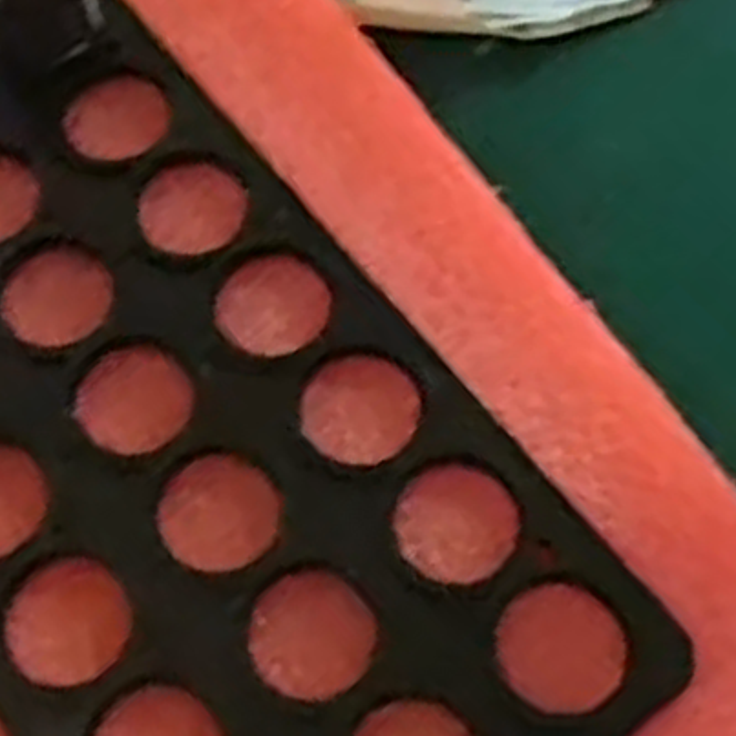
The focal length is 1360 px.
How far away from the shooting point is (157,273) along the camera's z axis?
265mm

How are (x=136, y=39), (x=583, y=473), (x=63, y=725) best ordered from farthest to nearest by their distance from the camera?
(x=136, y=39), (x=583, y=473), (x=63, y=725)

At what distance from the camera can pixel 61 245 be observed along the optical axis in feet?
0.87

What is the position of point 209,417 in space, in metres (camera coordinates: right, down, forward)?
(-0.030, 0.009, 0.253)

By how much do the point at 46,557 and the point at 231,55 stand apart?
0.11 m

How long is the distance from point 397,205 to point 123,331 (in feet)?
0.20

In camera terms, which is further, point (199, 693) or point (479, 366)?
point (479, 366)

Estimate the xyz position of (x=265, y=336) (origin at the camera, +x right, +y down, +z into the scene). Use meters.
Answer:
(-0.020, -0.006, 0.260)

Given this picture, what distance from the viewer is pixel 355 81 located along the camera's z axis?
0.28 metres

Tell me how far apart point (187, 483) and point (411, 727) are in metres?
0.06

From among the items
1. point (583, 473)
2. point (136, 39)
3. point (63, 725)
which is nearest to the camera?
point (63, 725)

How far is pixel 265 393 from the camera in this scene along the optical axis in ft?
0.84

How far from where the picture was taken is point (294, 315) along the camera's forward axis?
0.857 ft

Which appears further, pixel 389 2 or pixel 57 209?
pixel 389 2

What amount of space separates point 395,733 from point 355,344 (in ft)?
0.23

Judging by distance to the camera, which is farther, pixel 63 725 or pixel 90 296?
pixel 90 296

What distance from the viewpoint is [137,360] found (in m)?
0.26

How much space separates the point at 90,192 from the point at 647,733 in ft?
0.47

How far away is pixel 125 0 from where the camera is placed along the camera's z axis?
288 millimetres

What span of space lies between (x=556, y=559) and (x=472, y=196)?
75 millimetres

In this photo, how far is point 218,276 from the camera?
0.870 feet

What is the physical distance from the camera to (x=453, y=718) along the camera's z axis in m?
0.23

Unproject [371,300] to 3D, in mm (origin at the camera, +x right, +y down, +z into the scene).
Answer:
(1, -13, 263)
